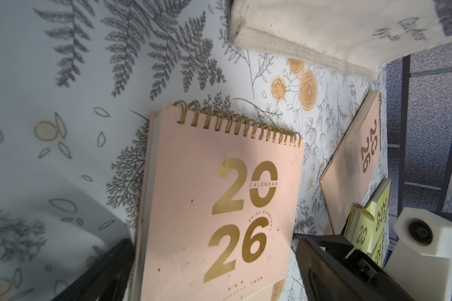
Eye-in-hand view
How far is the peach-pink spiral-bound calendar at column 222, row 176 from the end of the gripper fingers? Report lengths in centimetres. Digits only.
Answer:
3.9
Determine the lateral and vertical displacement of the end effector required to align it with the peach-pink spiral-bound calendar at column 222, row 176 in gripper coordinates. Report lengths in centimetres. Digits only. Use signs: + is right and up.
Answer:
[0.7, 2.2]
